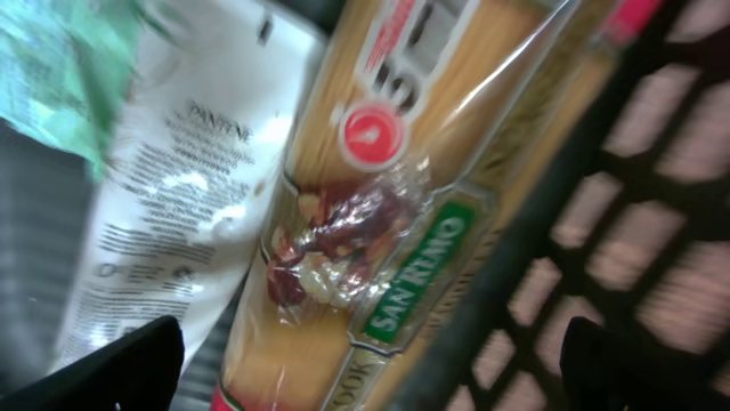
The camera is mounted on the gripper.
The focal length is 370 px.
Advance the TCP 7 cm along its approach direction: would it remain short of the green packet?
no
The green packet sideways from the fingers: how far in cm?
9.1 cm left
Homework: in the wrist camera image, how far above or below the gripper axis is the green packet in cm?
6.9 cm up
